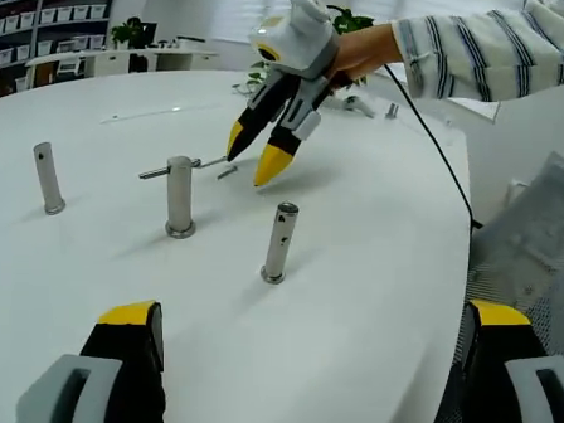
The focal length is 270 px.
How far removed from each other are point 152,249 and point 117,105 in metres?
0.467

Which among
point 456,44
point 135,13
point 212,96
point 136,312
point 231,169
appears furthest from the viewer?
point 135,13

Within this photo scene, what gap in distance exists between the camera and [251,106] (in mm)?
294

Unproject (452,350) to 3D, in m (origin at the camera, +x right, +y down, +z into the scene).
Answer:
(0.128, 0.112, 0.155)

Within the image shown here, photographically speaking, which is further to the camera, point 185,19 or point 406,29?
point 185,19

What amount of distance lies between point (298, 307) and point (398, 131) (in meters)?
0.789

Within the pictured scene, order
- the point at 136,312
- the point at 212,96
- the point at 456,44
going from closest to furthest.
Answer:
the point at 136,312, the point at 456,44, the point at 212,96

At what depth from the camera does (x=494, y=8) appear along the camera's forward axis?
1219 millimetres

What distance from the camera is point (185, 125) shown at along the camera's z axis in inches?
17.05

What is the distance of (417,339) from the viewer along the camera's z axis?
0.165 meters

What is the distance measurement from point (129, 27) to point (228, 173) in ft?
10.684

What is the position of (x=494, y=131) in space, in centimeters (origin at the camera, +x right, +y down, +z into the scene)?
(178.8, -65.2, 165.9)

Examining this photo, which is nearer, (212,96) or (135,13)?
(212,96)

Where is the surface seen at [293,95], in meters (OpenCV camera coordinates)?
(0.011, -0.122, 0.262)

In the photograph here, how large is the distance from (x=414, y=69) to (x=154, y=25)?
376.5 cm

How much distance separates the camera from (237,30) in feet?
10.034

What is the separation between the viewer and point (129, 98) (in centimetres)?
52.8

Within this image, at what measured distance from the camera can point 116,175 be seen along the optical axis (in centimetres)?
26.5

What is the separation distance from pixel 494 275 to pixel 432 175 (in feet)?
1.015

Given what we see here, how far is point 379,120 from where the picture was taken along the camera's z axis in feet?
2.891

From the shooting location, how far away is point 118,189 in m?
0.246

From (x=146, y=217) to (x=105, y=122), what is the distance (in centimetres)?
29.8

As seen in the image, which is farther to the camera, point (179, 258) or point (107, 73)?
point (107, 73)
